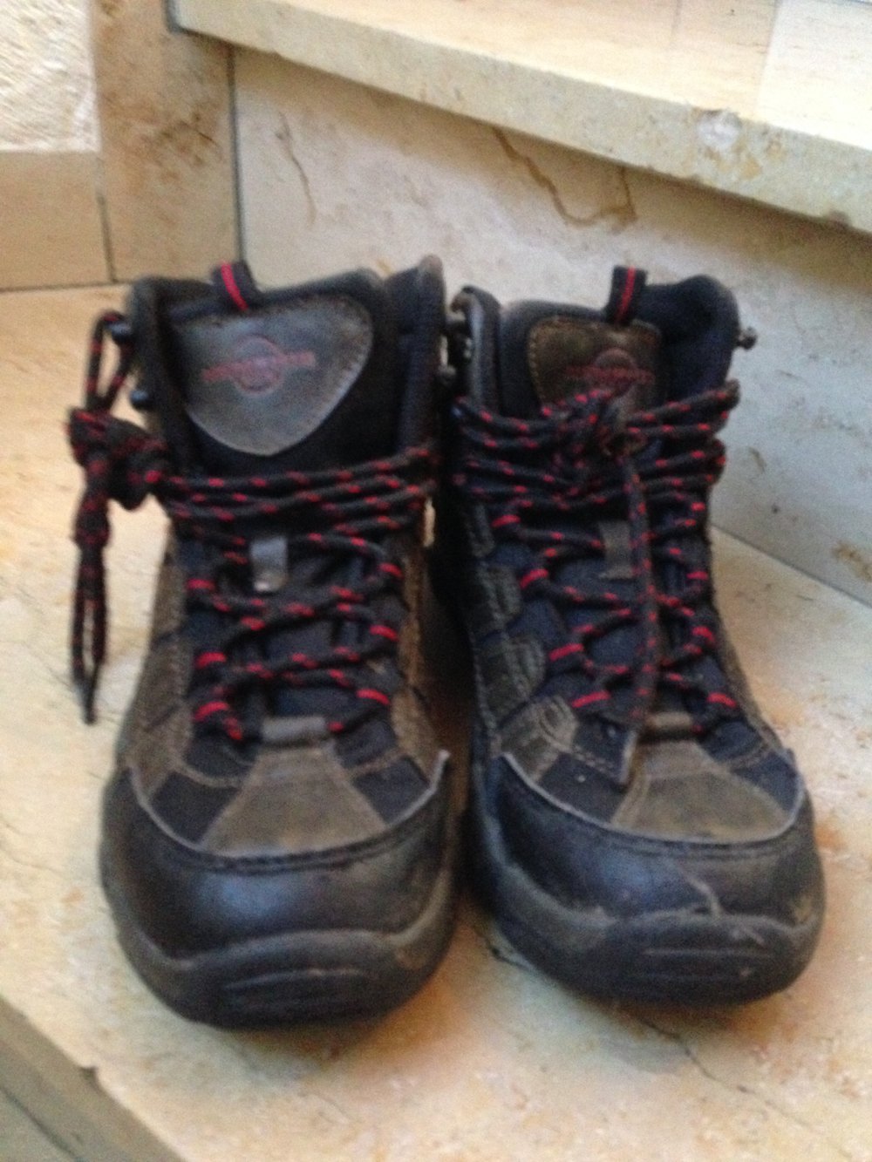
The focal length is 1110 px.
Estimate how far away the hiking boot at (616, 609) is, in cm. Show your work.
Edge pixels: (615, 267), (708, 1002)
Physical size ≈ 25.9 cm
Size in the image = √((708 − 615)² + (1002 − 267)²) = 741 px
Depth = focal length × physical size ÷ size in the image = 1110 × 25.9 ÷ 741 = 38.8 cm
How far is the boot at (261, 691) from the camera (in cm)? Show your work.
Edge pixels: (242, 262), (256, 1028)
Physical size ≈ 26.1 cm
Size in the image = √((256 − 242)² + (1028 − 262)²) = 766 px
Depth = focal length × physical size ÷ size in the image = 1110 × 26.1 ÷ 766 = 37.8 cm
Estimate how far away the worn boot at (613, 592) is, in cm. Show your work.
Edge pixels: (617, 267), (708, 1003)
Physical size ≈ 25.9 cm
Size in the image = √((708 − 617)² + (1003 − 267)²) = 742 px
Depth = focal length × physical size ÷ size in the image = 1110 × 25.9 ÷ 742 = 38.7 cm
